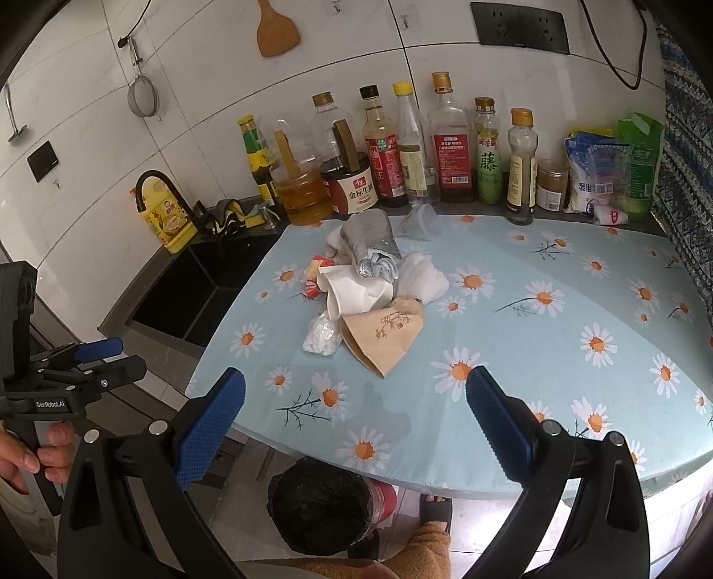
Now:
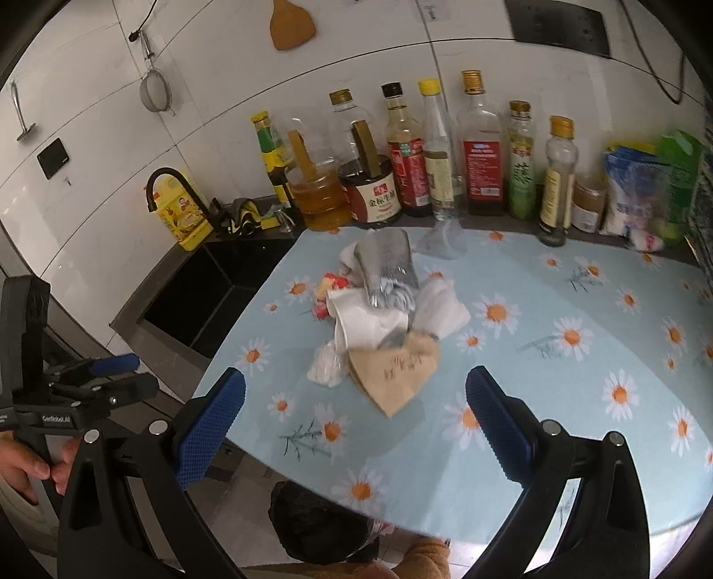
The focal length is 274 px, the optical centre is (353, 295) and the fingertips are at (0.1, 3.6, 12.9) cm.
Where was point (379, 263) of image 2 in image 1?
[364, 238]
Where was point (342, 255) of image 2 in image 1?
[329, 238]
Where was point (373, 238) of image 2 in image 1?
[357, 220]
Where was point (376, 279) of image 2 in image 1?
[363, 251]
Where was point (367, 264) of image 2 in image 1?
[354, 240]
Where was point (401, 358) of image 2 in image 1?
[390, 317]
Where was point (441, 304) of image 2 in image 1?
[422, 272]
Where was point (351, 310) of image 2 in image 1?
[342, 281]
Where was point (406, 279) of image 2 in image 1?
[390, 250]
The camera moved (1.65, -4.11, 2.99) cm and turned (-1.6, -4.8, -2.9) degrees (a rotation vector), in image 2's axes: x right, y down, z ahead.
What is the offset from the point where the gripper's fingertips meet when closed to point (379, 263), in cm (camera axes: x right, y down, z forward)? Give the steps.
Match in image 1: (364, 238)
Lens distortion: small
With the camera's turn undone = (364, 238) rotated by (1.6, 4.8, 2.9) degrees = (390, 231)
Shift in y = 231 - 263 = -32 px
Pixels from centre = 231 - 295 = -64 px
Depth = (focal length · move down - pixels from centre · move ahead) / shift = (274 · (-4.11) - (-64) · 2.99) / (-32) = (-1126.14 - (-191.36)) / (-32) = -934.78 / (-32) = 29.2 cm
Right of the camera = (x - centre x) · depth / focal length = (379 - 353) · 29.2 / 274 = 2.8 cm
Down from the camera = (y - centre y) · depth / focal length = (263 - 295) · 29.2 / 274 = -3.4 cm
From the fingertips = (right, down, depth) - fingertips = (2.8, -3.4, 29.2) - (0.1, 3.6, 12.9) = (2.7, -7.0, 16.3) cm
Between the fingers? no
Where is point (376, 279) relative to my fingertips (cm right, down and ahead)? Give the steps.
Match in image 1: (363, 251)
Lens distortion: small
With the camera's turn undone = (363, 251) rotated by (1.6, 4.8, 2.9) degrees = (389, 244)
Shift in y = 244 - 279 = -35 px
Pixels from centre = 244 - 295 = -51 px
Depth = (focal length · move down - pixels from centre · move ahead) / shift = (274 · (-4.11) - (-51) · 2.99) / (-35) = (-1126.14 - (-152.49)) / (-35) = -973.65 / (-35) = 27.8 cm
Right of the camera = (x - centre x) · depth / focal length = (376 - 353) · 27.8 / 274 = 2.3 cm
Down from the camera = (y - centre y) · depth / focal length = (279 - 295) · 27.8 / 274 = -1.6 cm
From the fingertips = (right, down, depth) - fingertips = (2.3, -1.6, 27.8) - (0.1, 3.6, 12.9) = (2.2, -5.2, 14.9) cm
Between the fingers? no
